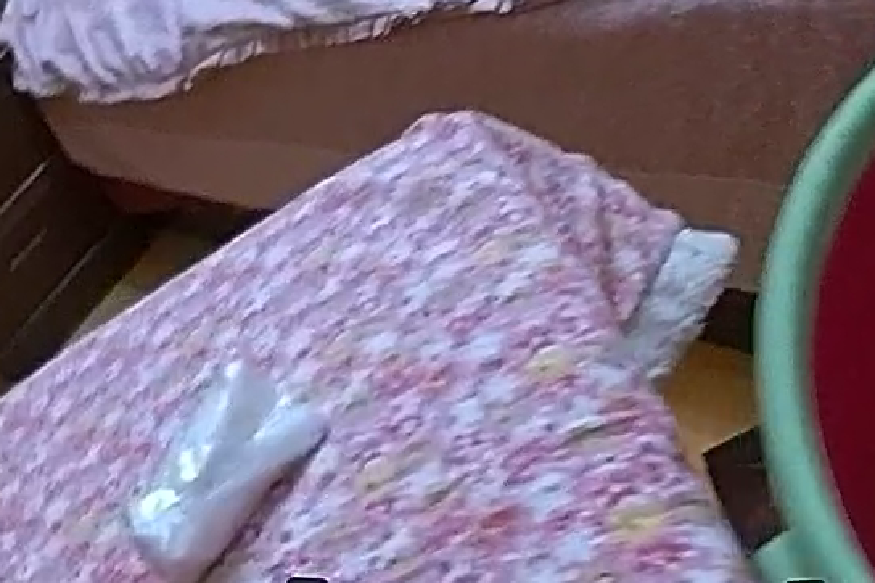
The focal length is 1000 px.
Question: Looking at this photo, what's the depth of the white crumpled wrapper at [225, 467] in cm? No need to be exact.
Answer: Maybe 28 cm.

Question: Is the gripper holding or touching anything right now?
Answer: No, nothing appears to be held or touched by the gripper.

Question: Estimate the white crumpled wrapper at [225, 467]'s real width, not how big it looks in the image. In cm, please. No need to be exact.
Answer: 3 cm

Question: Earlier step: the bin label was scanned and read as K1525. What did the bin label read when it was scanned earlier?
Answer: The bin label read K1525.

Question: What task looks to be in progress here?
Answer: Probably picking up litter

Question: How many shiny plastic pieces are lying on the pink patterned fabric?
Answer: There is one.

